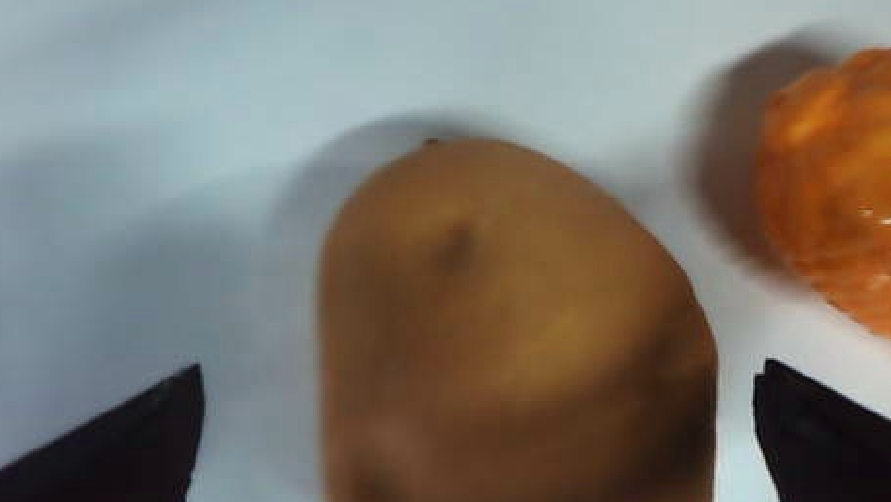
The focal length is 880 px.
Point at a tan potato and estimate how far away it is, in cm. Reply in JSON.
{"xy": [518, 349], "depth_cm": 12.5}
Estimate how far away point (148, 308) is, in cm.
17.7
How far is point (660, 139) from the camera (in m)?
0.194
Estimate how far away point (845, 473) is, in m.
0.107
